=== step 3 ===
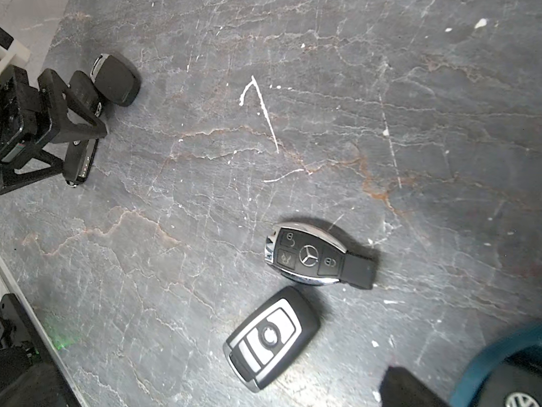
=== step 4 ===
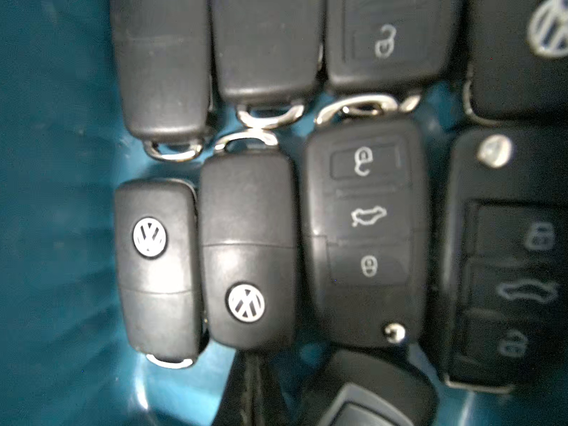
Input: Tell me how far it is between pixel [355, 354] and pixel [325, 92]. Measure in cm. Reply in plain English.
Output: 7.4 cm
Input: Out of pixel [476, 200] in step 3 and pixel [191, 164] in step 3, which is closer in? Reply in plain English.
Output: Pixel [476, 200] in step 3.
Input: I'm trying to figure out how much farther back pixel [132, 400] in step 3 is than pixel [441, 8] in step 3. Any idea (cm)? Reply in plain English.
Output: I'd say 6.7 cm.
